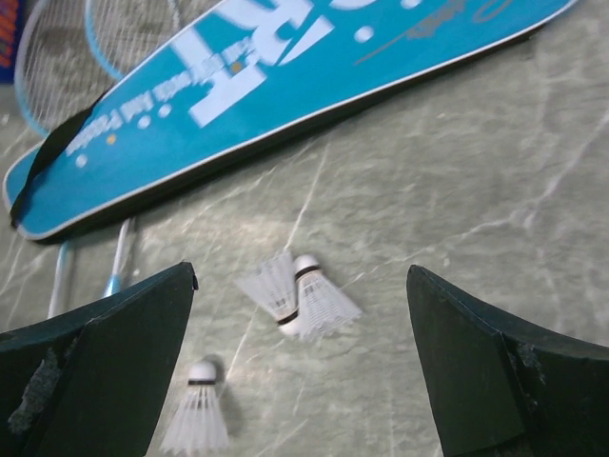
> How far back from the lens is the spot at (230,100)?
Around 38.5 cm
> Need depth of the spot at (42,293) from the camera.
Around 41.7 cm
> Does the spot at (392,156) lie beyond 60 cm of the camera? (yes/no)
No
> What's the range from the camera to the spot at (111,68)?
Around 42.3 cm
> depth of the spot at (22,167)
Around 39.4 cm
> Give the depth of the spot at (37,84) relative to the camera.
Around 44.2 cm
